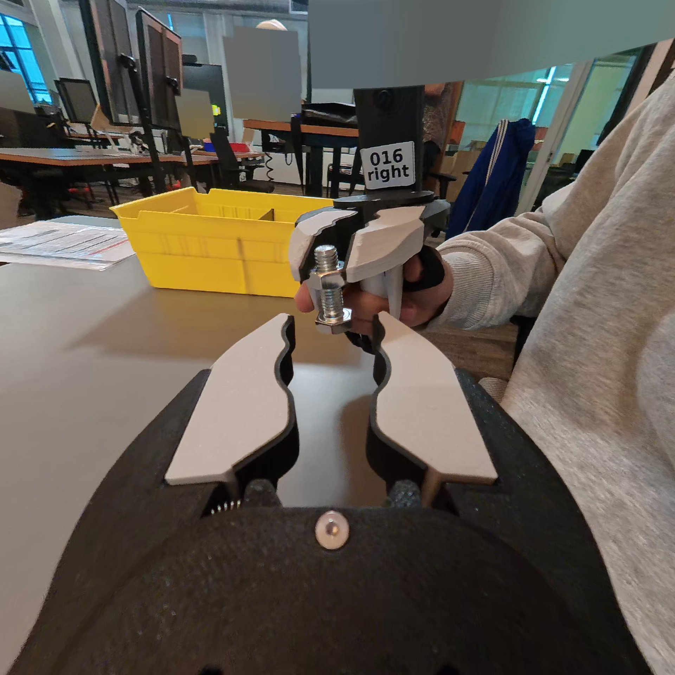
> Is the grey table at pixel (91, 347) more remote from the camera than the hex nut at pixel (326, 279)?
yep
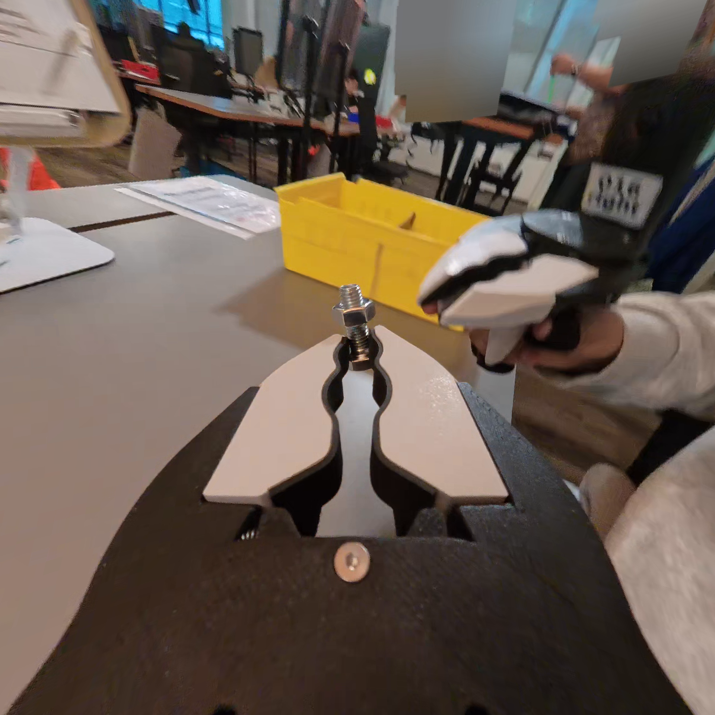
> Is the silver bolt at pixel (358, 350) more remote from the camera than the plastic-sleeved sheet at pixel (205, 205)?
nope
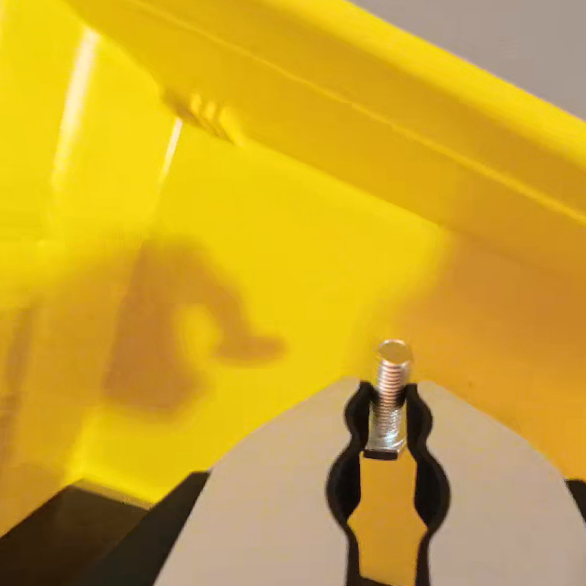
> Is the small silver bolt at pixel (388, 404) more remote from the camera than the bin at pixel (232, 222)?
nope
